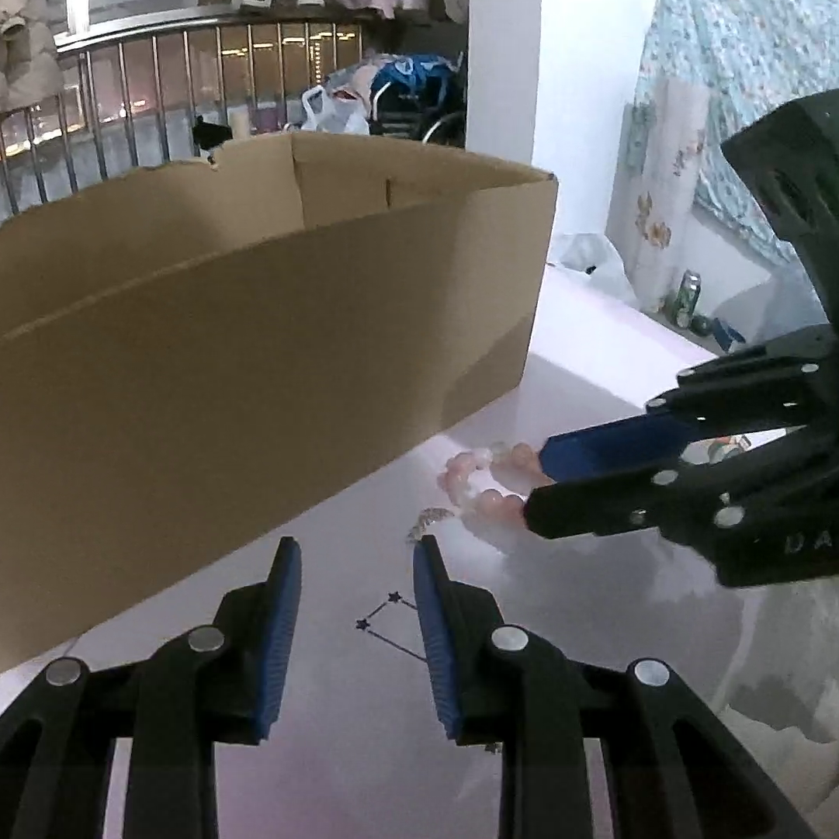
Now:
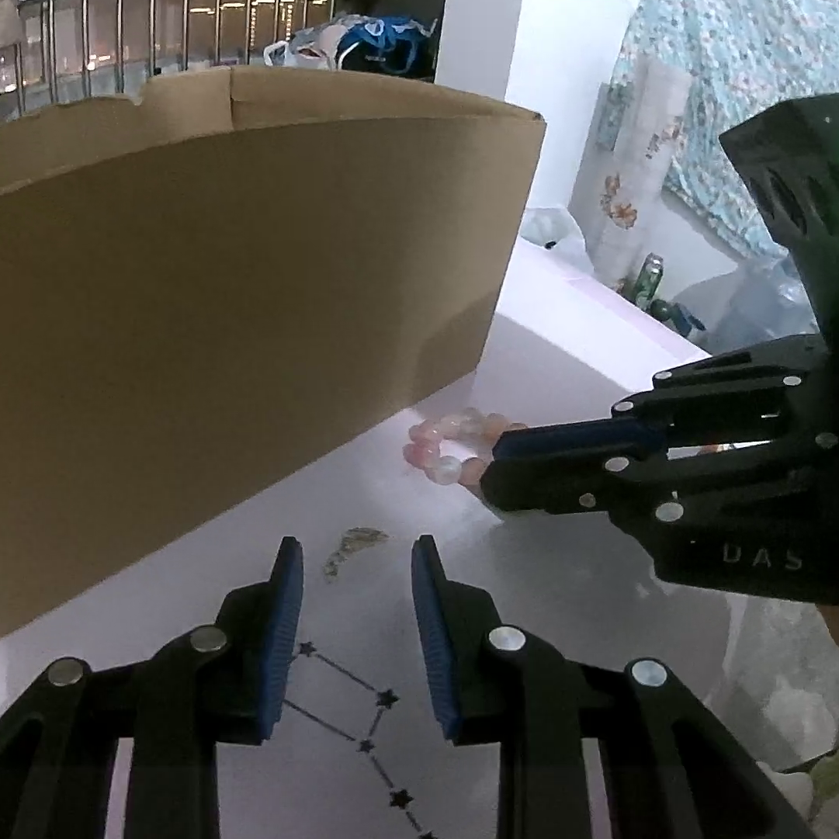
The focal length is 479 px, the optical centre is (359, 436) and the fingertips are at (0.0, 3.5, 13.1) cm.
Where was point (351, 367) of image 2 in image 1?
[397, 399]
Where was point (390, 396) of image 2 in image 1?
[432, 423]
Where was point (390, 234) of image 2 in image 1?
[427, 289]
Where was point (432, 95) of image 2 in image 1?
[459, 160]
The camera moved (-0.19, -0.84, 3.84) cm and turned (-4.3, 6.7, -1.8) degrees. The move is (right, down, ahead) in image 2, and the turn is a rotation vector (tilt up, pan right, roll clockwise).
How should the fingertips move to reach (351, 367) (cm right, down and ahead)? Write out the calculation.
In image 1: (397, 399)
Lens distortion: small
Corrected for the turn = (397, 399) rotated by (4.3, -6.7, 1.8) degrees = (343, 363)
Parallax in x = 343 − 351 = -8 px, too small to triangulate
Estimated depth ≈ 14.0 cm
Right of the camera = (x − centre x) × depth ÷ focal length = (351 − 359) × 14.0 ÷ 479 = -0.2 cm
Down from the camera = (y − centre y) × depth ÷ focal length = (367 − 436) × 14.0 ÷ 479 = -2.0 cm
From the fingertips = (right, down, depth) − fingertips = (-0.2, -2.0, 14.0) − (0.0, 3.5, 13.1) = (-0.2, -5.5, 0.9) cm
Would closing now pinch that exact spot? no
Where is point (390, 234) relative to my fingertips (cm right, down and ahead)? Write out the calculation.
In image 1: (427, 289)
Lens distortion: too large to triangulate
Estimated depth ≈ 11.3 cm
Right of the camera ≈ 0.8 cm
Down from the camera ≈ -5.1 cm
From the fingertips = (right, down, depth) − fingertips = (0.8, -5.1, 11.3) − (0.0, 3.5, 13.1) = (0.8, -8.6, -1.8) cm
Would closing now pinch that exact spot? no
